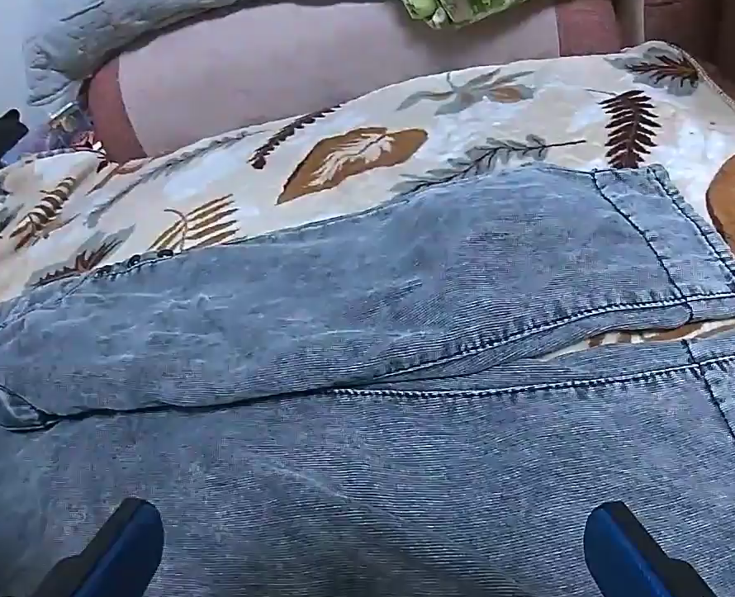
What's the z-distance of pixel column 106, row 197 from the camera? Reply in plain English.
Along the camera's viewing axis, pixel column 106, row 197 is 0.59 m out.

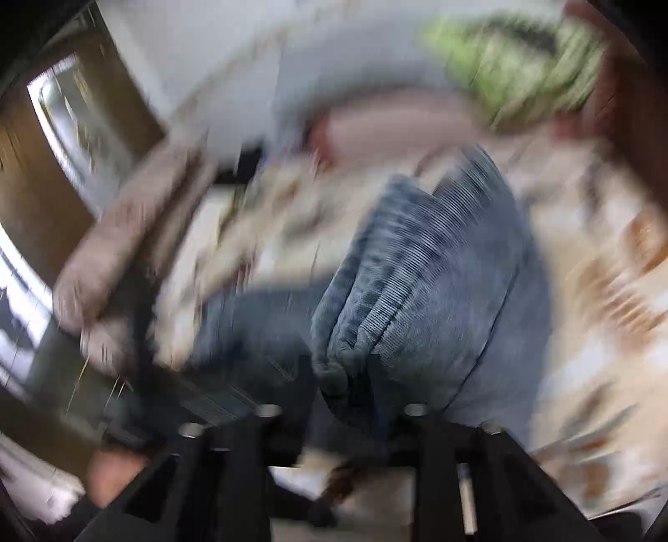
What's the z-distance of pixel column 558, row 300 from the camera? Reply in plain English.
Along the camera's viewing axis, pixel column 558, row 300 is 0.18 m out.

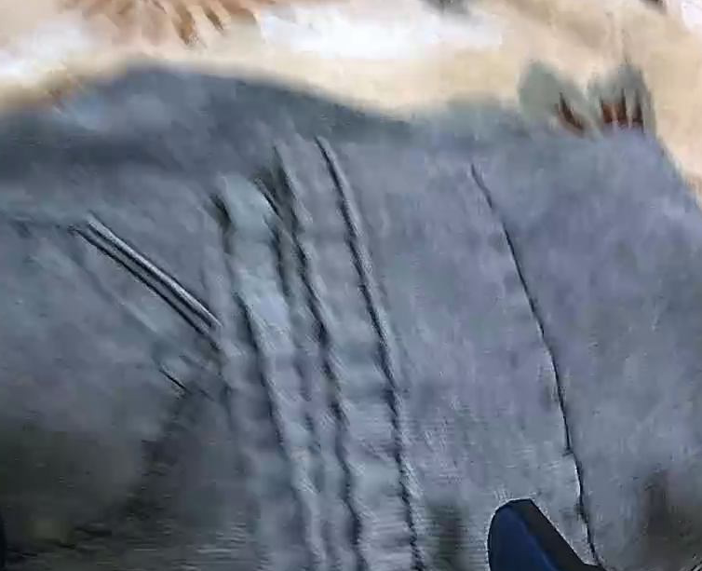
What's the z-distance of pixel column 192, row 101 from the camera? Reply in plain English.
Along the camera's viewing axis, pixel column 192, row 101 is 0.18 m out.

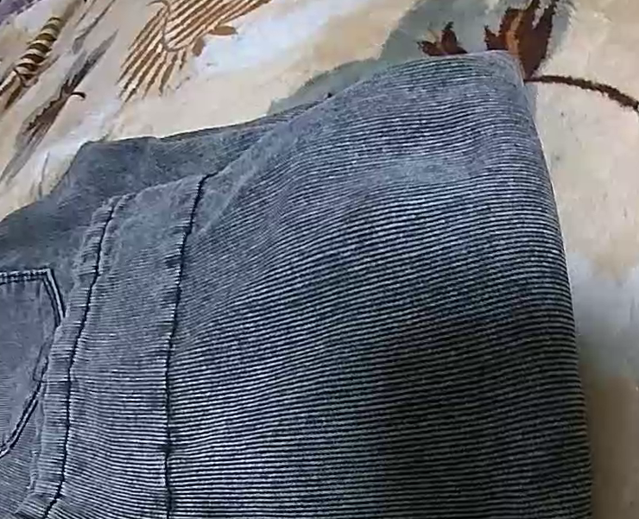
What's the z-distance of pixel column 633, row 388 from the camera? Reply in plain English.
Along the camera's viewing axis, pixel column 633, row 388 is 0.10 m out.

